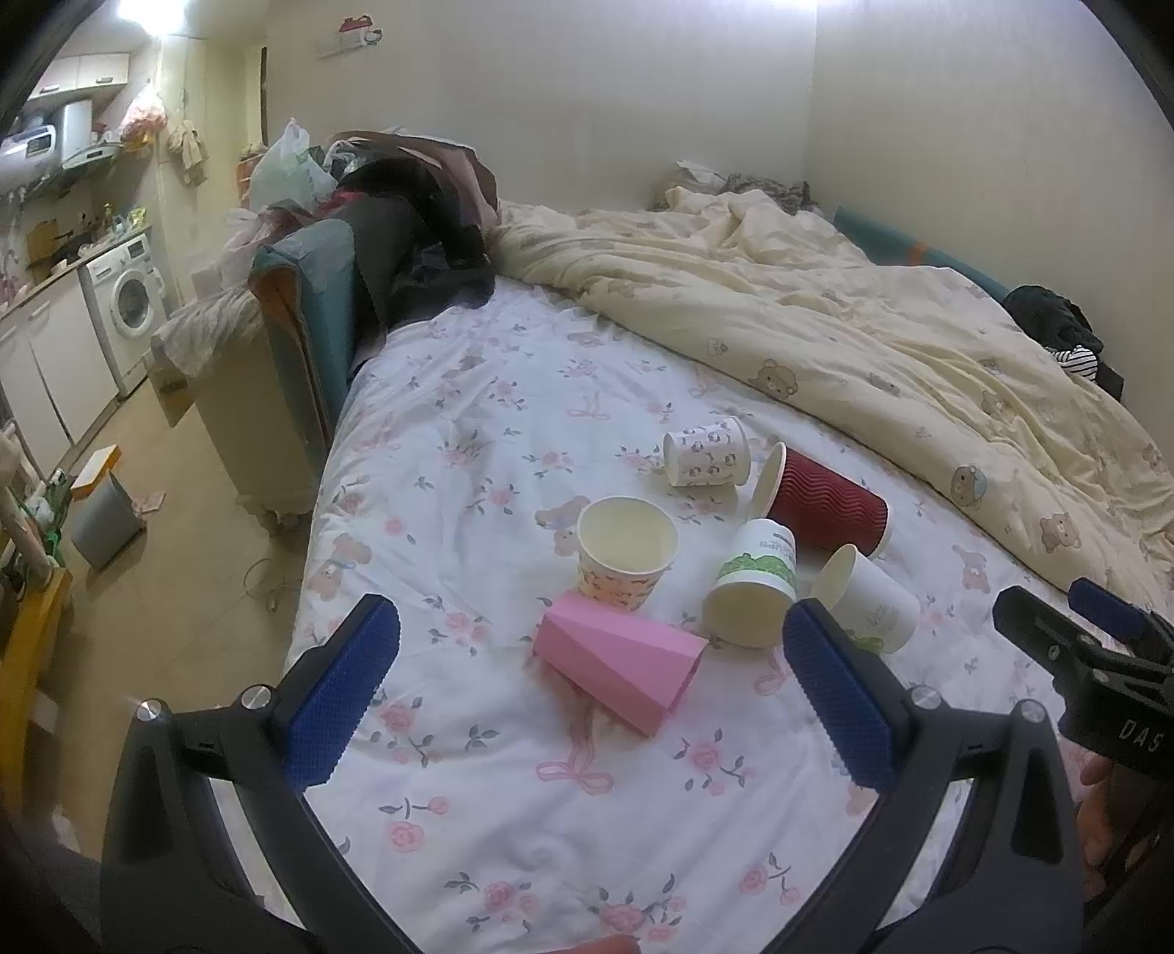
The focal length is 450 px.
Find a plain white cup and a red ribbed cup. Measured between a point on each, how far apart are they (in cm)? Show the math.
Plain white cup: pixel (625, 534), depth: about 29.7 cm
Red ribbed cup: pixel (829, 511), depth: about 33.9 cm
Offset across the image: about 17.7 cm
Depth offset = 33.9 - 29.7 = 4.2 cm
Distance = sqrt(offset across the image^2 + depth offset^2) = sqrt(17.7^2 + 4.2^2) = 18.2 cm
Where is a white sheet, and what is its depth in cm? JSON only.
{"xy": [499, 813], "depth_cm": 19.5}
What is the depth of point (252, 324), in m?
0.528
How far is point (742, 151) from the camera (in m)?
1.305
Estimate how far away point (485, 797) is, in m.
0.203
